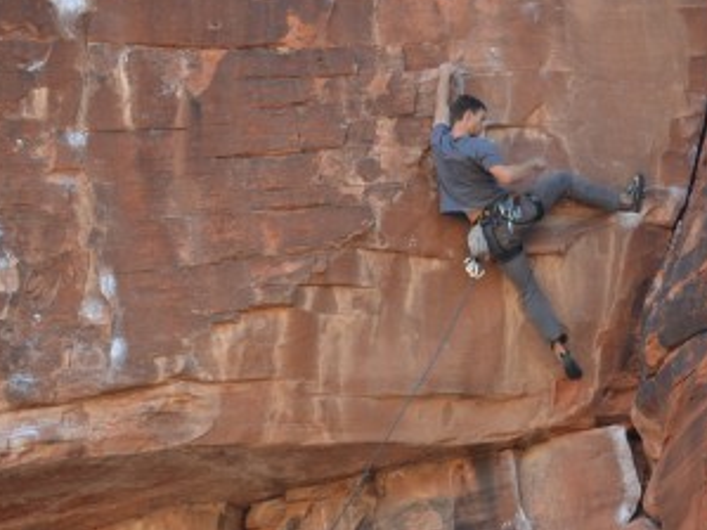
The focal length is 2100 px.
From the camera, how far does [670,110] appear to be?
12.5 m

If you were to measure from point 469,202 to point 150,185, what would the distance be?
188 centimetres

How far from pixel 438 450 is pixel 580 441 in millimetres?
842

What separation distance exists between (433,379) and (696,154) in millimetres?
2057

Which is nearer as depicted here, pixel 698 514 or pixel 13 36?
pixel 698 514

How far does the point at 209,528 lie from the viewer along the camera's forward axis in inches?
512

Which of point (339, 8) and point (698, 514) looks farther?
point (339, 8)

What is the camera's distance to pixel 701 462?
34.7 feet

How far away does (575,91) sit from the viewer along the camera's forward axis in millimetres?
12466

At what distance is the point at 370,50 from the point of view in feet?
40.9

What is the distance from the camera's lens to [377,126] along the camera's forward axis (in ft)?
40.7

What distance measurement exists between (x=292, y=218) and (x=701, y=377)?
2732 mm

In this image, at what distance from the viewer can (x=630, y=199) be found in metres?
12.2

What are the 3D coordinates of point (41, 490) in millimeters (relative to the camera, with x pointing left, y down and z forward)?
(1864, 1348, 12488)

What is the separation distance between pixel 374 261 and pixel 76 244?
175 cm

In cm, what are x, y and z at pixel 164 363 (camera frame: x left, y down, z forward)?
(110, 57, 1214)

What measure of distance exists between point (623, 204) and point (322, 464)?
236cm

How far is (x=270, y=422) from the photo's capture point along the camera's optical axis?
12.2 metres

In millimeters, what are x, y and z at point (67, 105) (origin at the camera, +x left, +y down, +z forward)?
(1687, -940, 12391)

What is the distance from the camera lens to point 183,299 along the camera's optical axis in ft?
40.1
